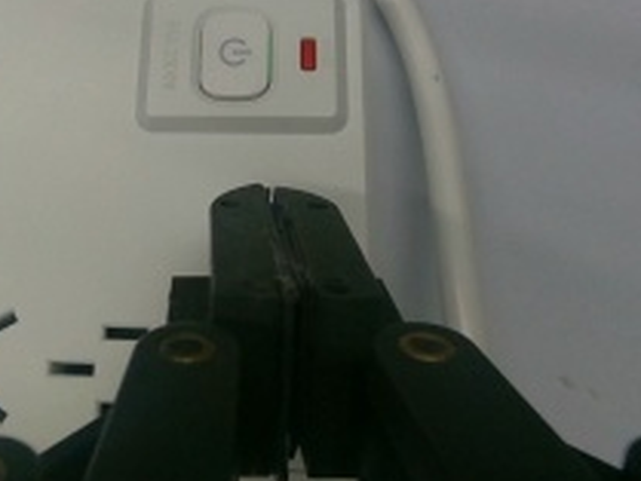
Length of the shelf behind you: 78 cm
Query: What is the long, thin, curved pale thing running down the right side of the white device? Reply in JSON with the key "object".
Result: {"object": "cord"}
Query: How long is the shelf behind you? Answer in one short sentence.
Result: The shelf behind you is 78 cm long.
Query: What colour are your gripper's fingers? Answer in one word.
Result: Black
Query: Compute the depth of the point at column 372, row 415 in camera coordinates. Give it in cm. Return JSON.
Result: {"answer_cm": 6.7}
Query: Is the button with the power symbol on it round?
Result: No, the button is a rectangle with rounded corners.
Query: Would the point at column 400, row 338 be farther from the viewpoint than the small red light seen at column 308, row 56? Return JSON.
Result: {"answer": false}
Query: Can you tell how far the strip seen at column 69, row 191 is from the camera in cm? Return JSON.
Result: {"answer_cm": 11.7}
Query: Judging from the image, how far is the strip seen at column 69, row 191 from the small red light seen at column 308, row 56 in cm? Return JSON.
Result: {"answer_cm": 5.1}
